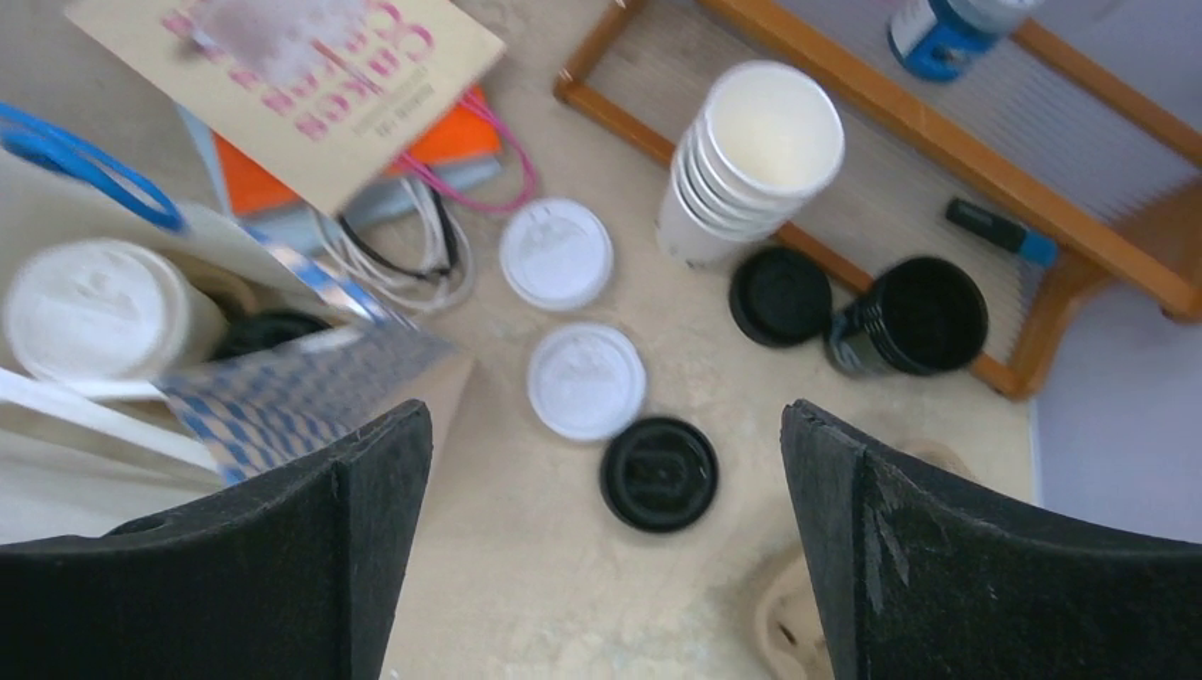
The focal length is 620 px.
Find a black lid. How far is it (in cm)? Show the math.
Location: (661, 463)
Edges: (601, 474), (717, 474)
Apparent size = 717 - 601 = 116 px
Actual size ~ 8.6 cm
Depth = focal length * actual size / apparent size = 620 * 8.6 / 116 = 46.0 cm
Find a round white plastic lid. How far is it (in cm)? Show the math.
Location: (586, 378)
Edges: (586, 323), (586, 441)
Apparent size = 441 - 323 = 118 px
Actual size ~ 9.3 cm
Depth = focal length * actual size / apparent size = 620 * 9.3 / 118 = 48.9 cm
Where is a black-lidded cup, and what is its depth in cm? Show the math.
Location: (912, 329)
Edges: (905, 261), (908, 373)
Apparent size = sqrt((908 - 905)**2 + (373 - 261)**2) = 112 px
Actual size ~ 8.4 cm
Depth = focal length * actual size / apparent size = 620 * 8.4 / 112 = 46.5 cm
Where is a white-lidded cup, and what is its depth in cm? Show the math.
Location: (111, 319)
Edges: (111, 240), (116, 379)
Apparent size = sqrt((116 - 111)**2 + (379 - 240)**2) = 139 px
Actual size ~ 7.8 cm
Depth = focal length * actual size / apparent size = 620 * 7.8 / 139 = 34.8 cm
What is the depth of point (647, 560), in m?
0.478
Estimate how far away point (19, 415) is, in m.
0.426
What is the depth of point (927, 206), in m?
0.580
